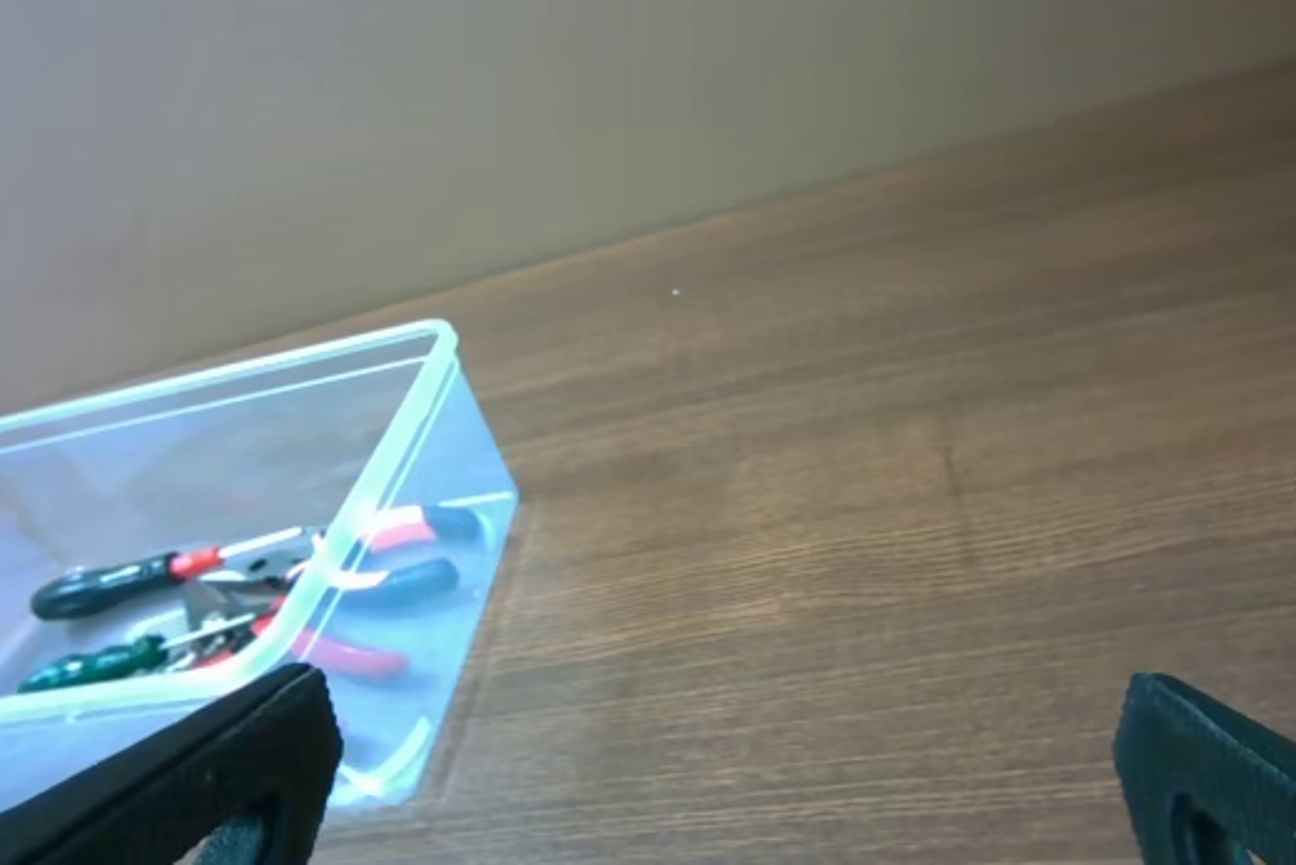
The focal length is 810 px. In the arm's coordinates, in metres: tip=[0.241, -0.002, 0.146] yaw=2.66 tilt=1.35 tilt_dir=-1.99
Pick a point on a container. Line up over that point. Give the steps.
Container: at (218, 380)
Going straight down, the gripper lands: below the picture
Error right in the picture ≈ -0.271 m
Error up in the picture ≈ 0.255 m
Picture right, in the arm's axes = (cos(yaw), sin(yaw)) = (cos(2.66), sin(2.66)) = (-0.886, 0.463)
Picture up, in the arm's axes = (-sin(yaw), cos(yaw)) = (-0.463, -0.886)
Move = error right · picture right + error up · picture up = -0.271 · (-0.886, 0.463) + 0.255 · (-0.463, -0.886) = (0.122, -0.351) m
New position = tip + move = (0.241, -0.002) + (0.122, -0.351) = (0.363, -0.353) m
Distance to move = √(0.122² + (-0.351)²) = 0.372 m
Lined up before the move (within 0.02 m)? 0.372 ≥ 0.02, so no
